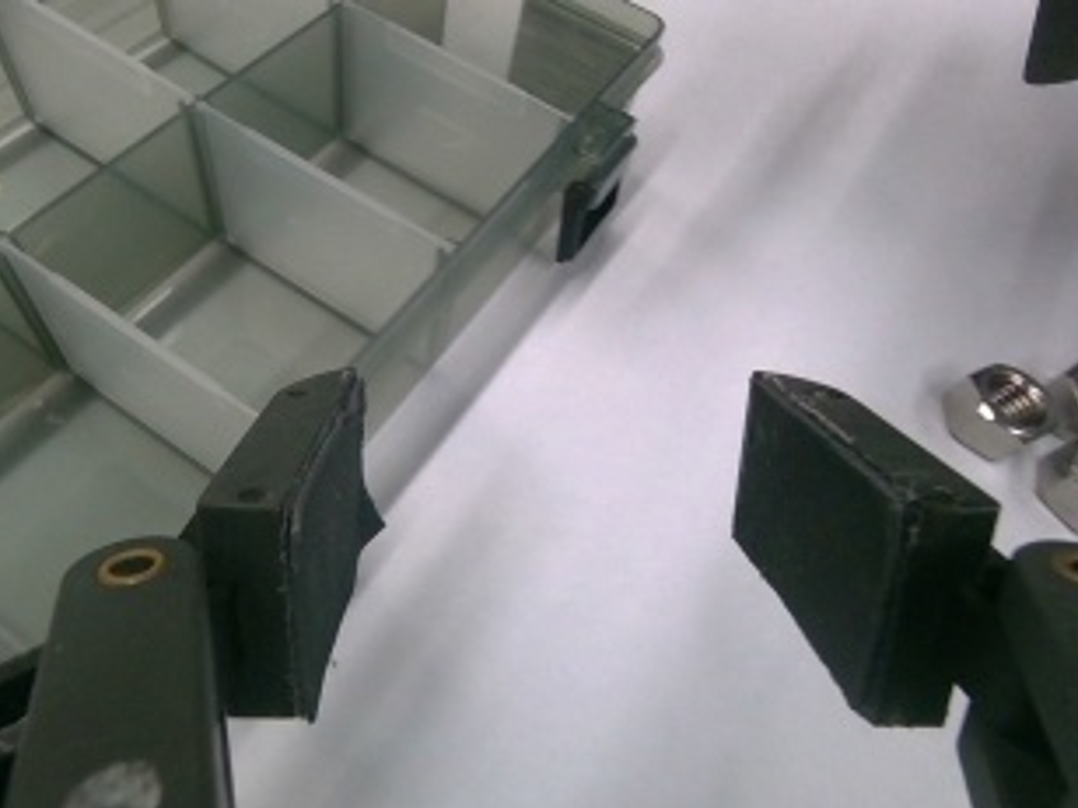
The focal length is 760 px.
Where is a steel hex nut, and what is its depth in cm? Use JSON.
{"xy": [999, 417], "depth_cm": 18.5}
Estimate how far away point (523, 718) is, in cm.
14.5
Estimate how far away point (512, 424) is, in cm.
17.7
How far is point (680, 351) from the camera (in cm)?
19.4
